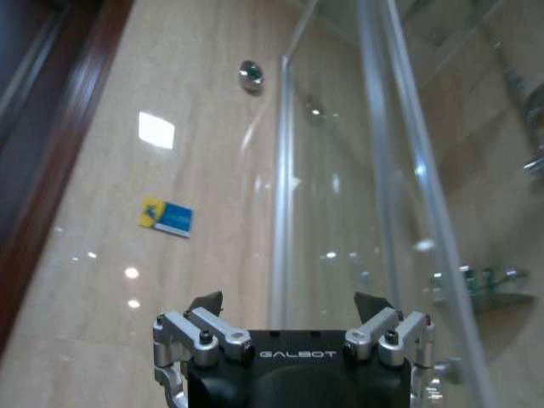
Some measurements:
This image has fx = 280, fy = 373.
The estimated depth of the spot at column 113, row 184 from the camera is 72.4 cm.
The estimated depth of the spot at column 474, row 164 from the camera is 122.3 cm.
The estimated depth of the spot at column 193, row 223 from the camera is 76.4 cm.
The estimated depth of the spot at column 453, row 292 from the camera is 38.6 cm.
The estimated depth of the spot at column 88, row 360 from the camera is 57.0 cm.
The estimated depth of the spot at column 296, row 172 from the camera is 92.5 cm.
